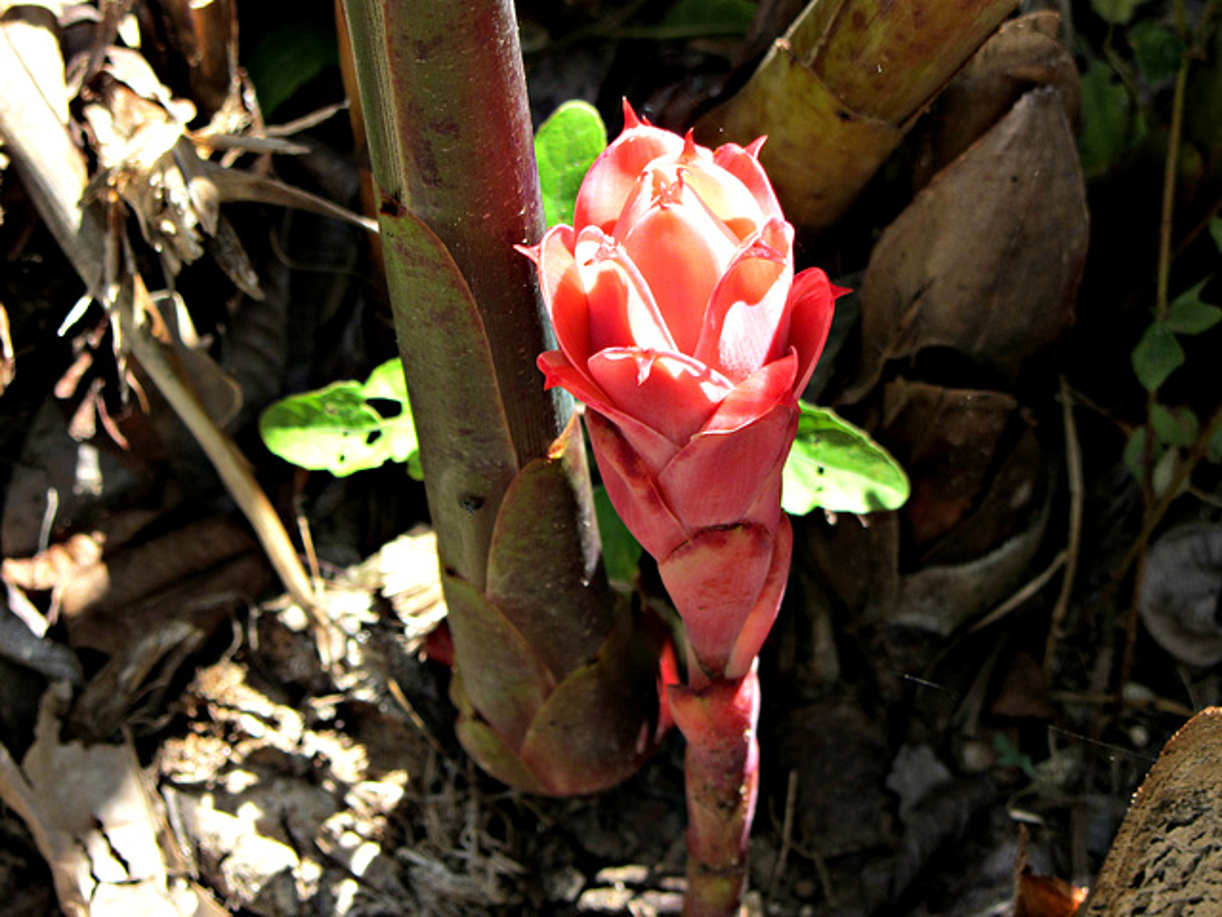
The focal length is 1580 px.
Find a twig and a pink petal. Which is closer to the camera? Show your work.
Twig: at (1075, 530), depth ≈ 83.0 cm
Pink petal: at (676, 253), depth ≈ 54.2 cm
Depths: 54.2 < 83.0
Closer: pink petal
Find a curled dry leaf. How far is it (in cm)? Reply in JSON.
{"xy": [984, 251], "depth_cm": 74.3}
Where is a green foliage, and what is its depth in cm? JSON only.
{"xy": [346, 425], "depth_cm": 74.3}
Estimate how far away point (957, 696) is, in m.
0.84
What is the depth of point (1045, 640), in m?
0.86
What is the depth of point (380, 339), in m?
0.90
